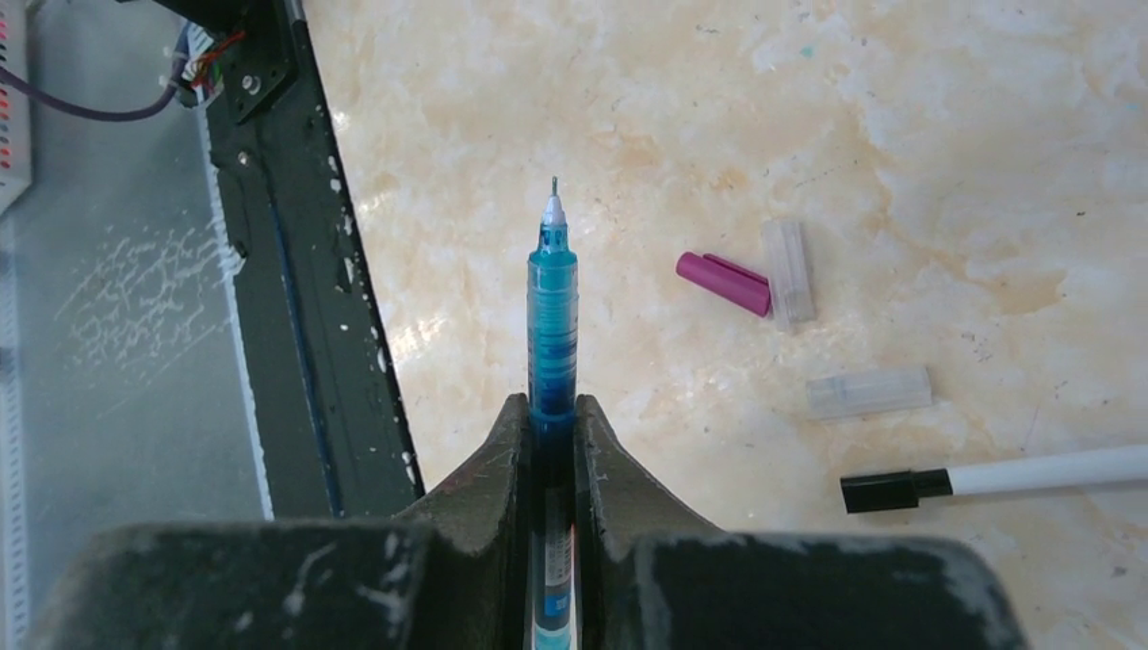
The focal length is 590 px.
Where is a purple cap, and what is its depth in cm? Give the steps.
Pixel: (711, 271)
Edge pixels: (681, 256), (769, 300)
Apparent size = √((769 - 681)² + (300 - 256)²) = 98 px
Actual size ≈ 4.1 cm
Distance = focal length · actual size / apparent size = 590 · 4.1 / 98 = 24.7 cm
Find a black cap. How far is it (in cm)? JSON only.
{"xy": [895, 490], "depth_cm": 19.7}
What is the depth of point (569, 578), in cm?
12.5
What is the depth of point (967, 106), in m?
0.21
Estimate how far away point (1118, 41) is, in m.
0.19
